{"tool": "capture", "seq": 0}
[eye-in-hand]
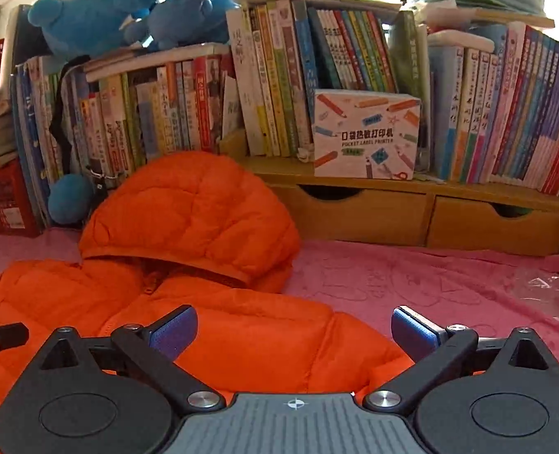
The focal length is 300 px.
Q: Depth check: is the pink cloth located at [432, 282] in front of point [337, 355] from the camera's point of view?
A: No
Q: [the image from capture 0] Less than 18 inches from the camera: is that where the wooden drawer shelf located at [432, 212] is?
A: Yes
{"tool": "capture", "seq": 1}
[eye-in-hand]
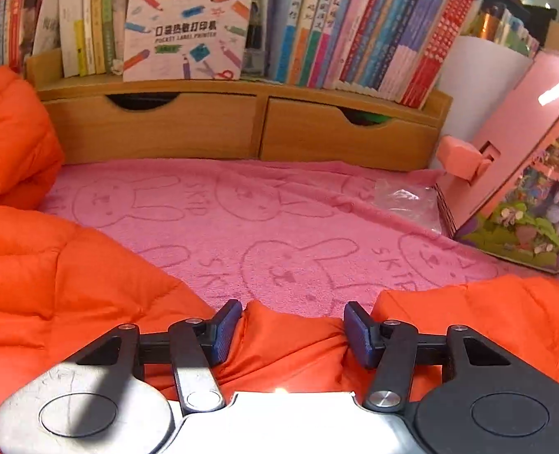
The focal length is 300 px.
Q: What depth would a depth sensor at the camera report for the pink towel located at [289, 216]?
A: The range from the camera to the pink towel located at [289, 216] is 10.1 inches.
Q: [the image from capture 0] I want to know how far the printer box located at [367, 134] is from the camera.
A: The scene depth at the printer box located at [367, 134] is 12.0 inches.
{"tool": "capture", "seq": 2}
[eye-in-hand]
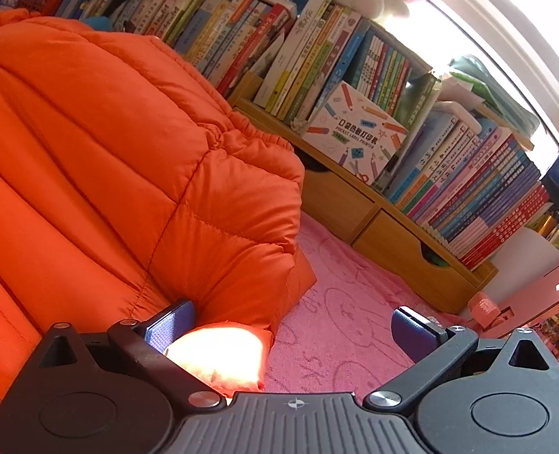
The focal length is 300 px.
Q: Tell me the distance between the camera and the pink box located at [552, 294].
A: The depth of the pink box located at [552, 294] is 10.5 inches.
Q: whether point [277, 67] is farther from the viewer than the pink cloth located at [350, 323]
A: Yes
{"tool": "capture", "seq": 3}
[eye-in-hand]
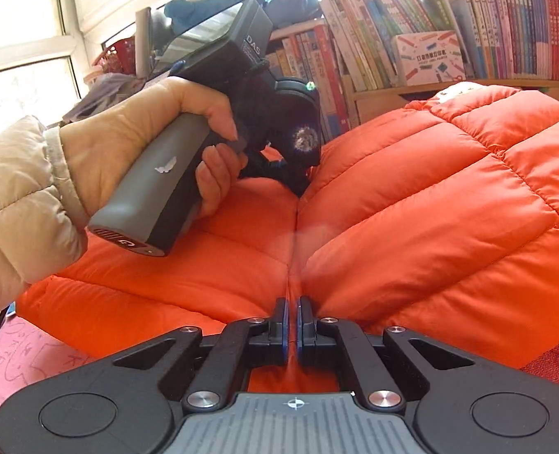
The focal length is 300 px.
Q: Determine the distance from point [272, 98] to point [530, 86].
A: The segment joining point [272, 98] and point [530, 86] has a length of 20.4 inches.
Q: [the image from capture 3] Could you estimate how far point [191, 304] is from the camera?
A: The scene depth at point [191, 304] is 5.1 inches.
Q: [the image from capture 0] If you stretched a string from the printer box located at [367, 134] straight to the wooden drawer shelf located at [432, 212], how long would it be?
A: The straight-line distance between the printer box located at [367, 134] and the wooden drawer shelf located at [432, 212] is 4.7 inches.
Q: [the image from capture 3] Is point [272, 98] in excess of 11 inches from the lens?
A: No
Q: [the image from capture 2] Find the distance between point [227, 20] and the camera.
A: The depth of point [227, 20] is 14.4 inches.
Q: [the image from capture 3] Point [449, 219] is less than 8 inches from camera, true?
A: Yes
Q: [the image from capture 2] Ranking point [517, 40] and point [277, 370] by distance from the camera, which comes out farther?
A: Of point [517, 40] and point [277, 370], the more distant from the viewpoint is point [517, 40].
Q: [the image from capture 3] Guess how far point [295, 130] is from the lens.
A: From the lens, point [295, 130] is about 8.3 inches away.
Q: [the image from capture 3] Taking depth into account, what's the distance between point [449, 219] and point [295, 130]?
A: A straight line from point [449, 219] to point [295, 130] would be 5.1 inches long.
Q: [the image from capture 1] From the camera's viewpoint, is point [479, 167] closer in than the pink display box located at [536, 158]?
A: No
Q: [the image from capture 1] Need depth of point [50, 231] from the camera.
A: Point [50, 231] lies at roughly 5.0 inches from the camera.
